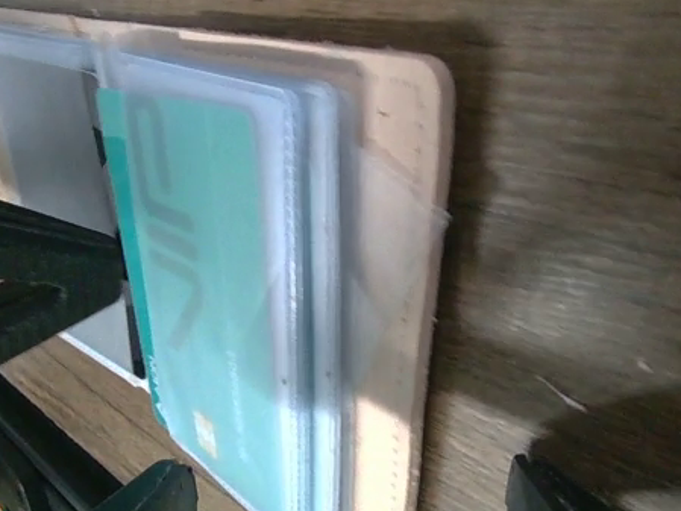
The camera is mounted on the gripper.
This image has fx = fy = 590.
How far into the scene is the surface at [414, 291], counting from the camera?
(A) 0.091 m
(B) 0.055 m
(A) 0.091 m

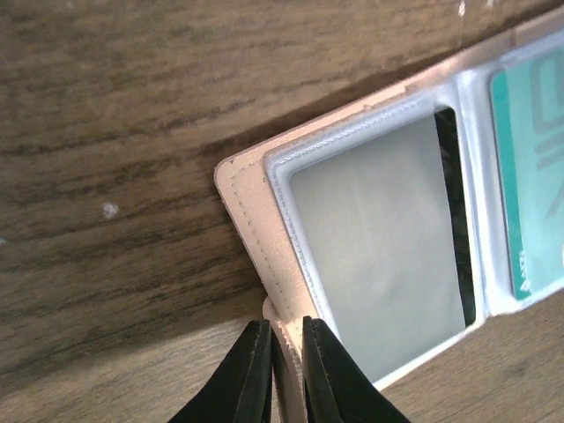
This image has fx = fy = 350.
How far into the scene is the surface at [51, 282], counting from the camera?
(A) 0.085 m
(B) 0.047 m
(A) 0.085 m

